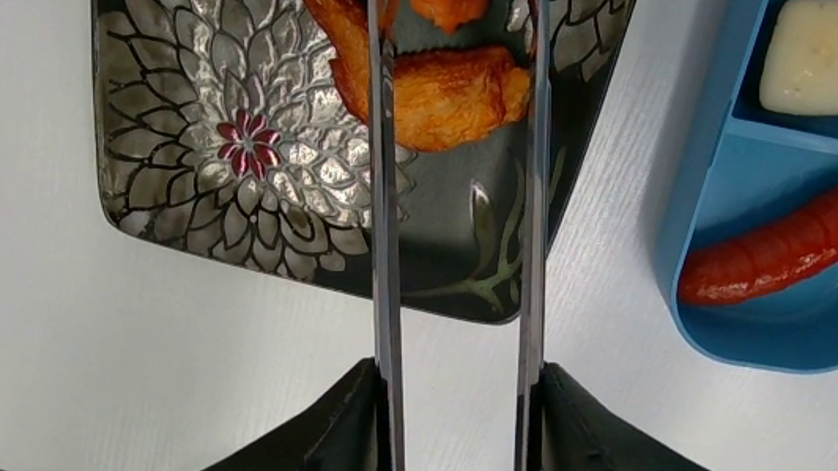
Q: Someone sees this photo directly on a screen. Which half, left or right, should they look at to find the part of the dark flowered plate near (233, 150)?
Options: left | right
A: left
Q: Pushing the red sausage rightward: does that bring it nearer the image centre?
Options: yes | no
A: no
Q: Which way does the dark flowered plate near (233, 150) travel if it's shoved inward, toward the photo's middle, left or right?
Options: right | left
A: right
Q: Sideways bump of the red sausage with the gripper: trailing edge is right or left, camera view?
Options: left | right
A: left
